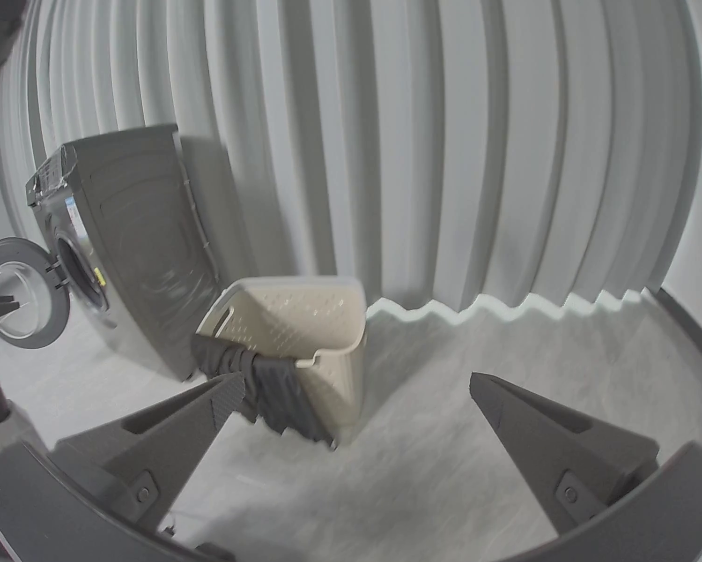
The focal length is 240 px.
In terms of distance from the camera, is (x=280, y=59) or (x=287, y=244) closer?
(x=280, y=59)

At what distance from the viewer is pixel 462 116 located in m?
0.597

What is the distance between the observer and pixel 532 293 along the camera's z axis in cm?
96.4

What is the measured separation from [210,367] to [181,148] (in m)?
0.769

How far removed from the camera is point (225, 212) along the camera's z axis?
3.005 feet

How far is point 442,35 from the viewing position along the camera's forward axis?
48.2 centimetres

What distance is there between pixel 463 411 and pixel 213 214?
1.135 metres

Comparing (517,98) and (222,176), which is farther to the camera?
(222,176)

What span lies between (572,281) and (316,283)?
101.2 centimetres

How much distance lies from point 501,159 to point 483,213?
7.70 inches

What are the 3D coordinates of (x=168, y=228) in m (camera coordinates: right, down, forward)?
(-0.603, -0.157, 0.674)

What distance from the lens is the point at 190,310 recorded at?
80.2cm

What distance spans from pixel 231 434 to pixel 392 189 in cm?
93.7

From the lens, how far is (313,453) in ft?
1.928

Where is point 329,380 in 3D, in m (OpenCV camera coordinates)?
(-0.045, 0.213, 0.506)

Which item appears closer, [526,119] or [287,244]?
[526,119]

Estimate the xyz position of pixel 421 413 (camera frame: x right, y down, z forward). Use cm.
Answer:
(20.4, 39.0, 65.9)

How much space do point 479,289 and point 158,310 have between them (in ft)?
3.960

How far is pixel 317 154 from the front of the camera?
750 mm

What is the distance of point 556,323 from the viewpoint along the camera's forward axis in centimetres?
83.7

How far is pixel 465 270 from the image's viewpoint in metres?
0.864
